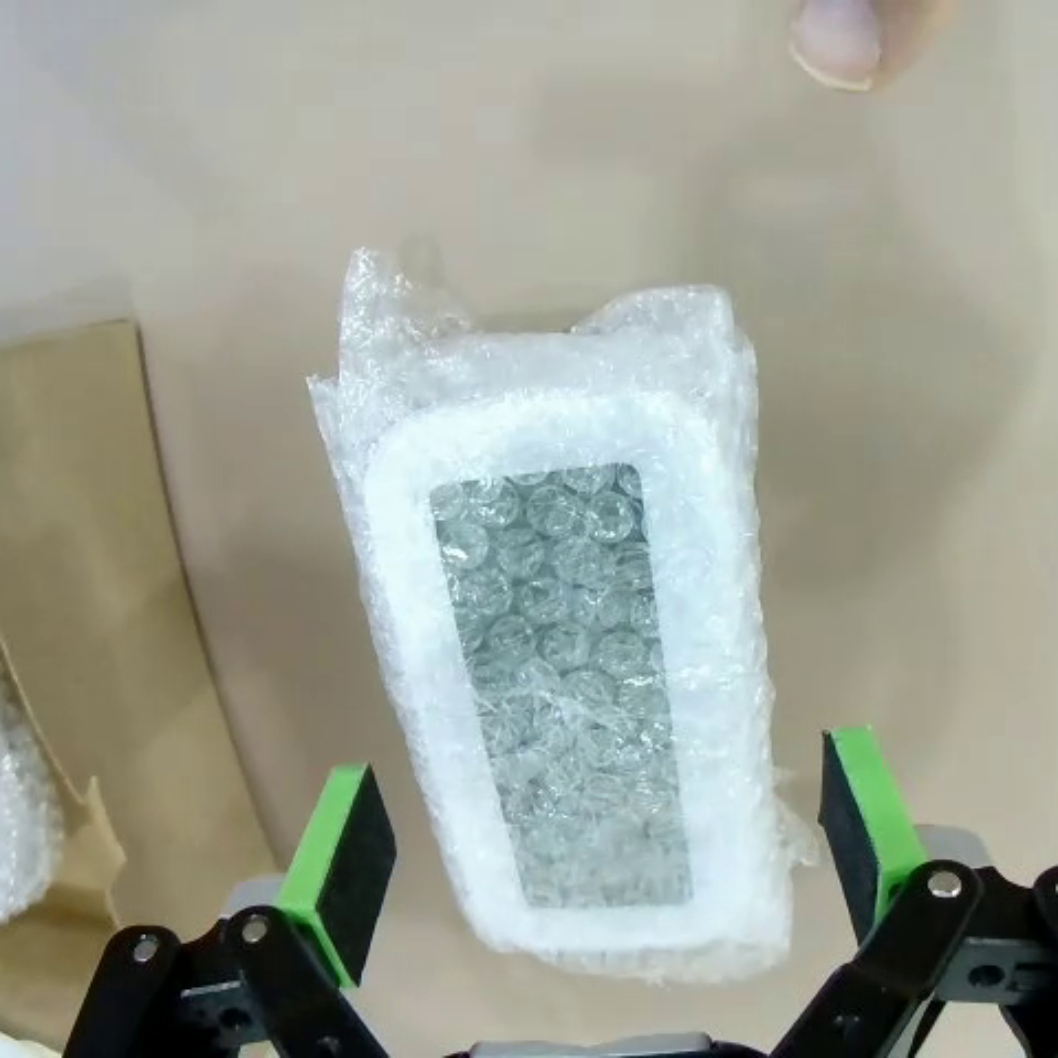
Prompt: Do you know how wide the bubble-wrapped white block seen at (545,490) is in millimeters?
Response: Around 77 millimeters.

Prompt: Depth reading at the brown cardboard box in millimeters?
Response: Around 150 millimeters.

